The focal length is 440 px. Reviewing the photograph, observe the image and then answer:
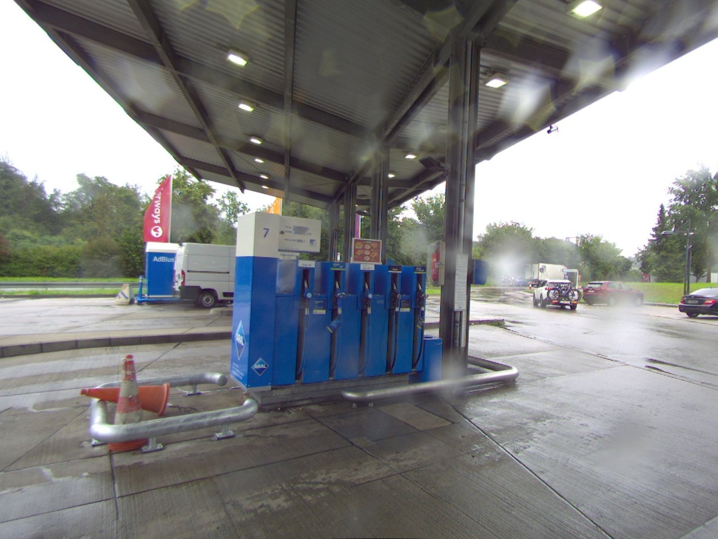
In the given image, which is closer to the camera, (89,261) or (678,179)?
(89,261)

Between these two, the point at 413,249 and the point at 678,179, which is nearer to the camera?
the point at 678,179

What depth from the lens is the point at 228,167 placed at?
19413 millimetres

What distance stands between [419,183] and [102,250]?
30856 mm

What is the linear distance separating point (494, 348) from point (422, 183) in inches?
496

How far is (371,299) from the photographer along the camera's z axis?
5371 mm

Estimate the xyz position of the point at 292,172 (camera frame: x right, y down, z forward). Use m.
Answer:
(-2.90, -4.12, 19.74)

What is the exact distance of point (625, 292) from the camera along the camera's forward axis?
29702 mm

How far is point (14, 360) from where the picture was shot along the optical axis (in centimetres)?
700

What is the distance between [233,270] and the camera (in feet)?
15.1

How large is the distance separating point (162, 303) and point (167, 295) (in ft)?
1.22

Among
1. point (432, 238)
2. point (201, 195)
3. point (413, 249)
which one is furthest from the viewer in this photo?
point (413, 249)

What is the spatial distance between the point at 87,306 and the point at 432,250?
14455 millimetres

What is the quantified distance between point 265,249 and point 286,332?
89 centimetres

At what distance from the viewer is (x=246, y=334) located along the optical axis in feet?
15.2

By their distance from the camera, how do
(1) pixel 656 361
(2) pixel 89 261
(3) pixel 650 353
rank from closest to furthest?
(1) pixel 656 361
(3) pixel 650 353
(2) pixel 89 261

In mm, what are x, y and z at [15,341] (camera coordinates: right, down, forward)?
(-5748, 1159, 7717)

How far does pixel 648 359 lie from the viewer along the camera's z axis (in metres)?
7.74

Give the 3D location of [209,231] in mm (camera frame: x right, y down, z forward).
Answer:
(-14230, -3514, 43018)

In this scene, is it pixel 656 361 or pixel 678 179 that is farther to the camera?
pixel 678 179

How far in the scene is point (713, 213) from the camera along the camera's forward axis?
44.4m

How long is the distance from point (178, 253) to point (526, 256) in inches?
2781

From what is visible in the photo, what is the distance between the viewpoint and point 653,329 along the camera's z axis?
1212cm
